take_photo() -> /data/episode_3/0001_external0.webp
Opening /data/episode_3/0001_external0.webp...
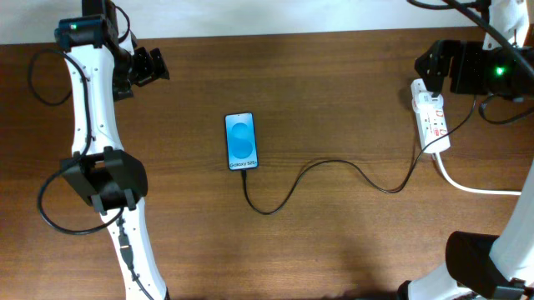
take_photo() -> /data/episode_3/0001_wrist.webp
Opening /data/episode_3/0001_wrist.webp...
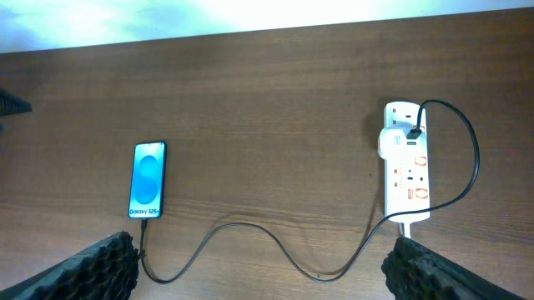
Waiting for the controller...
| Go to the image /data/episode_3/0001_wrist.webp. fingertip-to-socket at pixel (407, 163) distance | 43 centimetres |
